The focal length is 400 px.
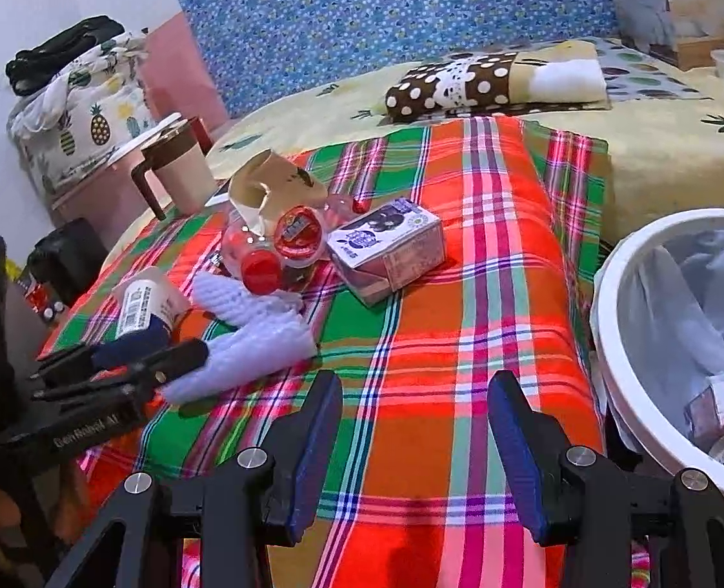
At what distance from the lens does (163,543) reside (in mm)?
62

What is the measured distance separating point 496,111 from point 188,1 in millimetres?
1413

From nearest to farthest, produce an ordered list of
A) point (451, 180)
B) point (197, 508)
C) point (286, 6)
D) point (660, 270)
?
point (197, 508), point (660, 270), point (451, 180), point (286, 6)

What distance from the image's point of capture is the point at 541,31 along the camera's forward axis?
1091mm

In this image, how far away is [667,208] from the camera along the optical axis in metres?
0.474

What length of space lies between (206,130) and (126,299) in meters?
1.444

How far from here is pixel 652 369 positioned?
23.7cm

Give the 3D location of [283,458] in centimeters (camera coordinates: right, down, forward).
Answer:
(-1.8, 3.6, 8.2)

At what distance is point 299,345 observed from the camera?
23.6cm

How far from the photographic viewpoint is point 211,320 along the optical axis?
0.326 meters

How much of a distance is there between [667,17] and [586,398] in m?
1.194

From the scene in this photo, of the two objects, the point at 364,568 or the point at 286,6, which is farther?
the point at 286,6

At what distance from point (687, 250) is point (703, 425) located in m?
0.142

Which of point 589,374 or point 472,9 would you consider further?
point 472,9

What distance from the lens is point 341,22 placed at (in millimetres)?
1228

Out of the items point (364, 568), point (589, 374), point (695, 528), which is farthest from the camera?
point (589, 374)

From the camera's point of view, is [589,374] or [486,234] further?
[486,234]

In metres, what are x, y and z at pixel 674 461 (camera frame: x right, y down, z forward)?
(0.134, 0.076, 0.123)

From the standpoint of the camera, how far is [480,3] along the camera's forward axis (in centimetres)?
108.2

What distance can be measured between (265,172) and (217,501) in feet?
0.863

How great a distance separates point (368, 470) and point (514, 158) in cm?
33.9

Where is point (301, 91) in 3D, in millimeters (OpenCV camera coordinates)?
(-260, -806, 1438)

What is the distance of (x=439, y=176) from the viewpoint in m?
0.369
